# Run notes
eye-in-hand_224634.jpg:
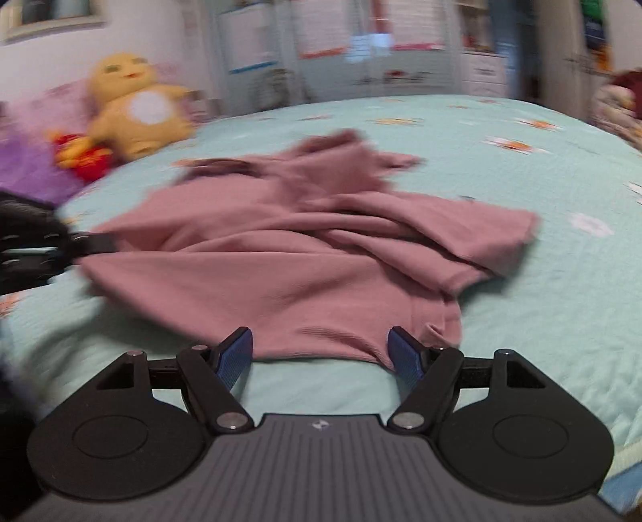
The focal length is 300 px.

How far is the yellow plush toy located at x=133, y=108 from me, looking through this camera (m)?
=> 1.013 m
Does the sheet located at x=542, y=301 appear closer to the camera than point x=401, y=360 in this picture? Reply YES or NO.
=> NO
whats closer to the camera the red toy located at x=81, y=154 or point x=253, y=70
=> the red toy located at x=81, y=154
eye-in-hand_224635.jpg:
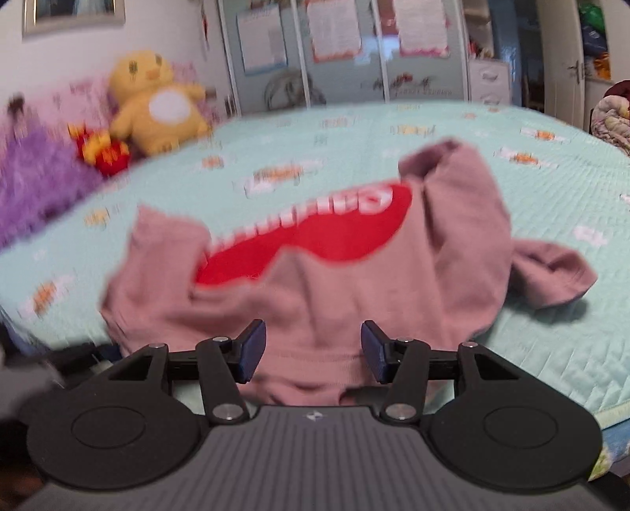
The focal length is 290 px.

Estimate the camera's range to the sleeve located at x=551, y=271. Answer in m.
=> 0.180 m
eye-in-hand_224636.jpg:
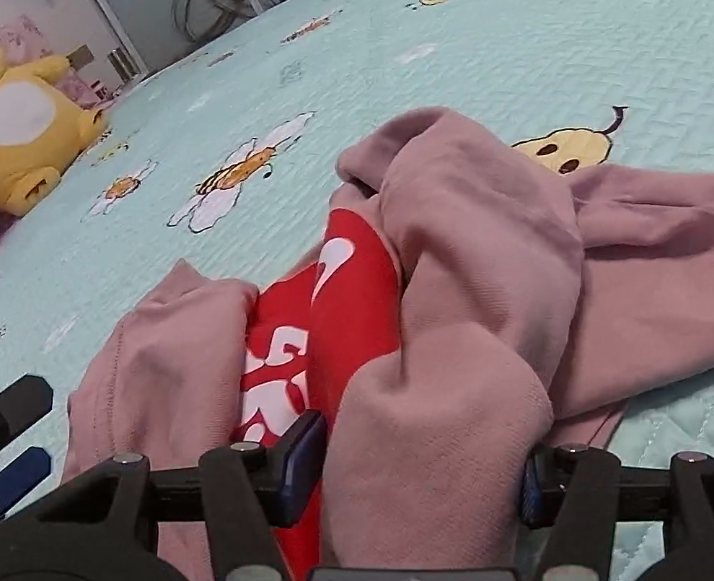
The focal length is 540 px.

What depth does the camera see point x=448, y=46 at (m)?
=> 0.548 m
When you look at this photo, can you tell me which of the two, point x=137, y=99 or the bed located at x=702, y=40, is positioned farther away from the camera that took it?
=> point x=137, y=99
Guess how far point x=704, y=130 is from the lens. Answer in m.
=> 0.263 m
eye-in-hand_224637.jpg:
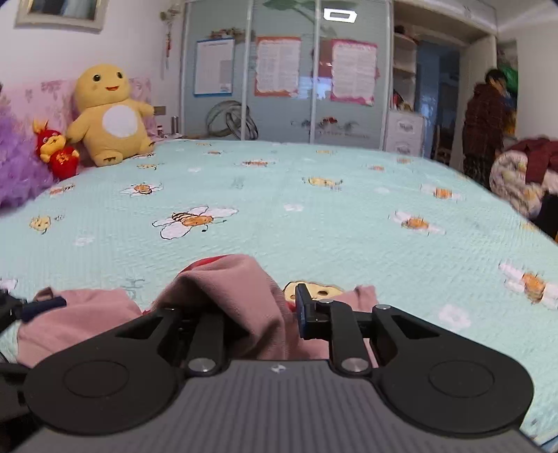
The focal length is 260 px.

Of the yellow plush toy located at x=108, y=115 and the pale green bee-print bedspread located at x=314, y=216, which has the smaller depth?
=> the pale green bee-print bedspread
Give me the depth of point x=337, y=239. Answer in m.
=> 0.491 m
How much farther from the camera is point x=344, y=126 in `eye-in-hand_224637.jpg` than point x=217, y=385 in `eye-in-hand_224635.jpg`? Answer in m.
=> 2.199 m
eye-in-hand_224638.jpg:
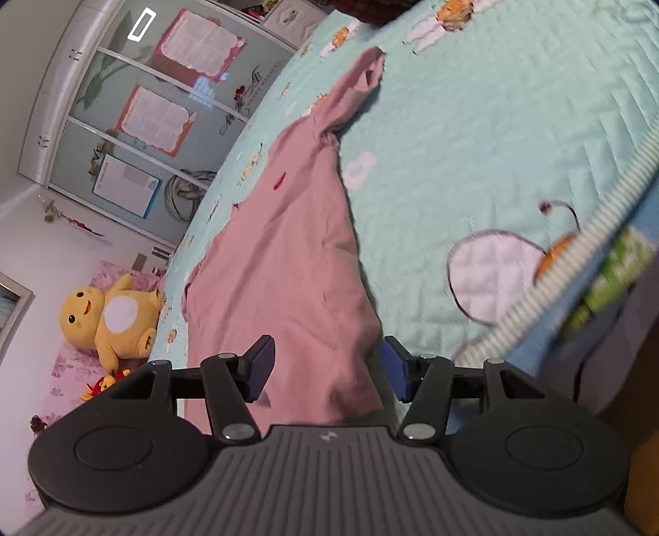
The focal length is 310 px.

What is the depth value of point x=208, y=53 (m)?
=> 1.788 m
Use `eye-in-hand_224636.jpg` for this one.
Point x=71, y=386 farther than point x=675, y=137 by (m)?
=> 0.142 m
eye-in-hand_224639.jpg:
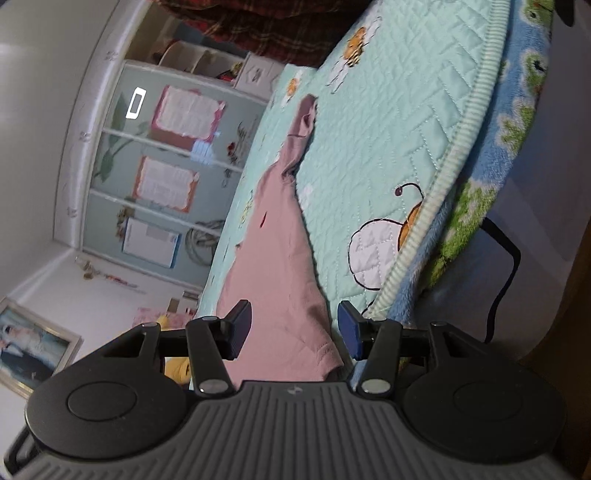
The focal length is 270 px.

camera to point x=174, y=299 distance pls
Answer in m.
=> 2.558 m
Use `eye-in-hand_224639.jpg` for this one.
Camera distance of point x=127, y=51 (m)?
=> 1.790 m
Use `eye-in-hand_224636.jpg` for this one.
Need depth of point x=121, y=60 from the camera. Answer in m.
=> 2.023 m
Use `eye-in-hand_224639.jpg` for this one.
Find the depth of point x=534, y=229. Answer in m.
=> 0.129 m
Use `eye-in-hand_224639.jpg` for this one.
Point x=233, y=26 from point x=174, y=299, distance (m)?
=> 2.589 m
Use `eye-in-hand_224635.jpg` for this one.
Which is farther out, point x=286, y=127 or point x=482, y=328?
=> point x=286, y=127
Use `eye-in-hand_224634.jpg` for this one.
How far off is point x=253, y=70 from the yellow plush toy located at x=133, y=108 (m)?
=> 1.498 m
